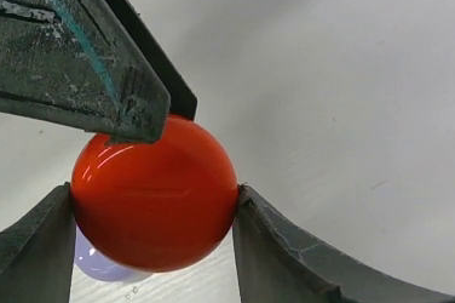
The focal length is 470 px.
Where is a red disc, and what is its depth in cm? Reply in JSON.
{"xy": [155, 205], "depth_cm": 13.0}
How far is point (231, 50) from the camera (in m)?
0.268
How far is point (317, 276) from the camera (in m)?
0.078
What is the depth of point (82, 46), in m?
0.107
